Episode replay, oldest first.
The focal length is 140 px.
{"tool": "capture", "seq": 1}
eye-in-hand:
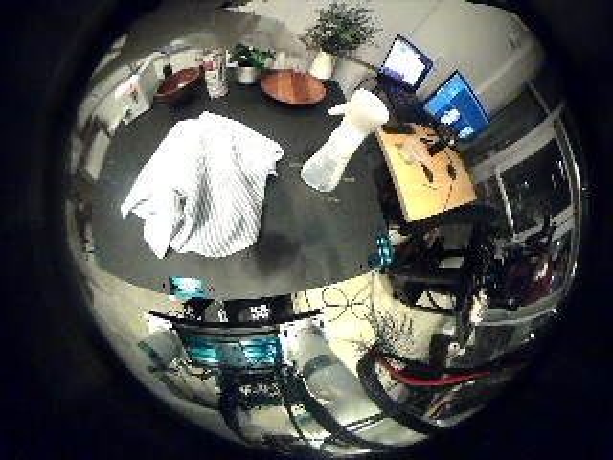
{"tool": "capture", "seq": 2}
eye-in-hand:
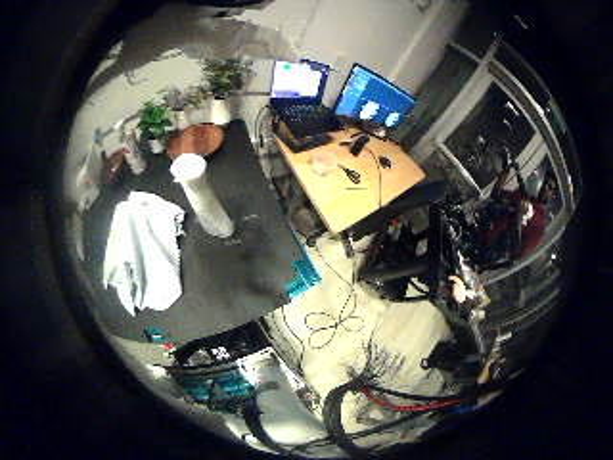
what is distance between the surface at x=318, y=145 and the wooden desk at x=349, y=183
28.8 cm

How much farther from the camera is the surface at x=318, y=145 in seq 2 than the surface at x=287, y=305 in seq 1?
22.9 cm

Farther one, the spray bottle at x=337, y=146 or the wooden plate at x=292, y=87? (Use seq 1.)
the wooden plate

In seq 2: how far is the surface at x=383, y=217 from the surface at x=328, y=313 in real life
90.5 cm

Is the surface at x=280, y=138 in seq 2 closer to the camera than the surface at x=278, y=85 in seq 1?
no

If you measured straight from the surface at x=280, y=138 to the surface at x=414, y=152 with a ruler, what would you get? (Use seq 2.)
153.7 cm

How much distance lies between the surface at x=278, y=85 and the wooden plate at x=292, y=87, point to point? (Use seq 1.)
5.2 cm

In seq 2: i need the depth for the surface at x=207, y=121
59.5 cm

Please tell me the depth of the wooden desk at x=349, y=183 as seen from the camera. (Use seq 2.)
70.9 cm

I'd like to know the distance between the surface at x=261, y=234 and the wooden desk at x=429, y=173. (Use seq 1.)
80.1 cm

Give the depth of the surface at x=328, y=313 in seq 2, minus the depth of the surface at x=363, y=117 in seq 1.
77.1 cm

